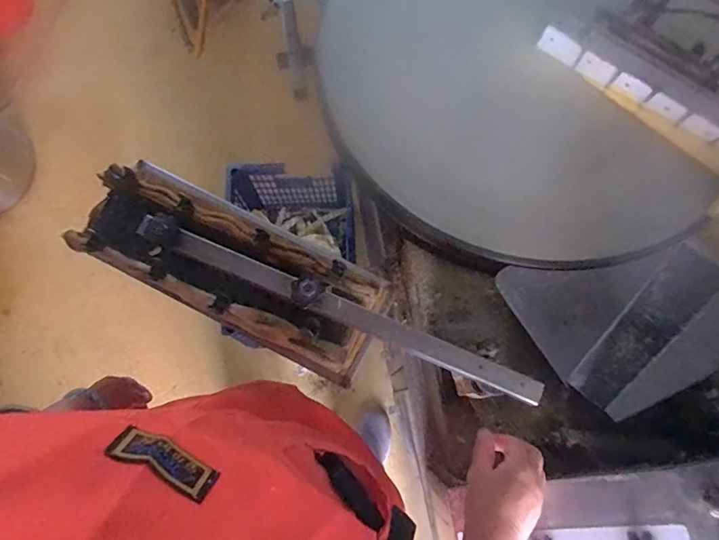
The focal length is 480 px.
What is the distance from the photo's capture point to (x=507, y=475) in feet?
1.49

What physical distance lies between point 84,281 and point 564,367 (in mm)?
1300

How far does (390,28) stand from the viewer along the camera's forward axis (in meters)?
0.82

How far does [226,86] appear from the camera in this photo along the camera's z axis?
5.025 ft

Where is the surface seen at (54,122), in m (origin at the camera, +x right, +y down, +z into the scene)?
(-0.911, -0.440, 1.434)

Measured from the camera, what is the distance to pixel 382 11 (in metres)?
0.81

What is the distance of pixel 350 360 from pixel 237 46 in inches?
48.85

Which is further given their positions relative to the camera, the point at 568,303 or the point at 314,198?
the point at 314,198

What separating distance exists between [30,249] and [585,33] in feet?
4.85

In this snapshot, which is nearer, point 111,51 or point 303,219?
point 303,219

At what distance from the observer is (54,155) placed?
145.8cm

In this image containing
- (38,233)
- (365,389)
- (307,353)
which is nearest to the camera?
(307,353)

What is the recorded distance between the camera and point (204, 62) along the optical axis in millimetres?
1498

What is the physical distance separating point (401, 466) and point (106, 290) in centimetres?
94.4

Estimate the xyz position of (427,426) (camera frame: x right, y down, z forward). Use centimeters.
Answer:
(10.9, 24.8, 76.2)

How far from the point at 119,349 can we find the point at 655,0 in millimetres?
1376

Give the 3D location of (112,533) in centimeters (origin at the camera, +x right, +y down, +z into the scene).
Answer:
(-10.9, 11.6, 21.2)

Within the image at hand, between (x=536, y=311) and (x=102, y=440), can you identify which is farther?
(x=536, y=311)

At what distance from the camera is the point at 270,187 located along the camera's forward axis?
1.25 m

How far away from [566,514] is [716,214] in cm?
47.6

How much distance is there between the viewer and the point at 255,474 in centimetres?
28.9

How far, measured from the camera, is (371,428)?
121.7 centimetres

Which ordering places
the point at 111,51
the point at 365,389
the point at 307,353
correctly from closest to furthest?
the point at 307,353, the point at 365,389, the point at 111,51
